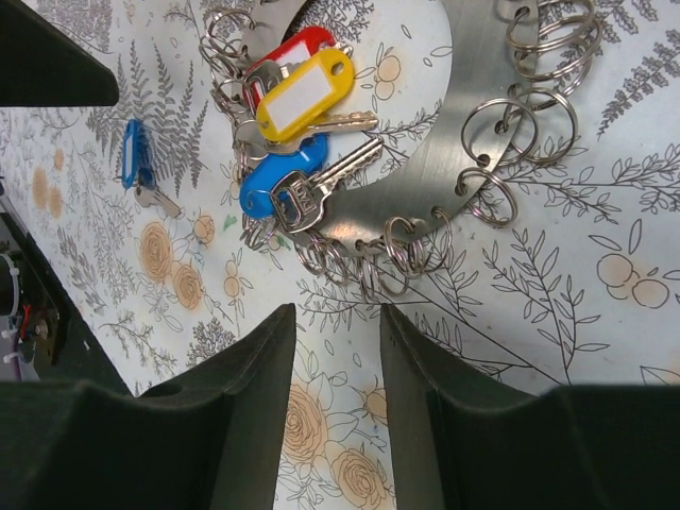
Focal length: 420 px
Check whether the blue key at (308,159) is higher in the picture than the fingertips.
Yes
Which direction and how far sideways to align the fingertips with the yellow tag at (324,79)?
Left: 0.2 inches
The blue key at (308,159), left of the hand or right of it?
Left
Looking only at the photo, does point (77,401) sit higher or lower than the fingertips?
Lower
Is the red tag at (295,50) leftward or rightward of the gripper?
Left
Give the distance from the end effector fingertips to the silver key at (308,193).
2.1 inches
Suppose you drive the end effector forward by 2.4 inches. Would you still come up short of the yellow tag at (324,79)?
Yes
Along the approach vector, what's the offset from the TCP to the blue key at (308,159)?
2.5 inches
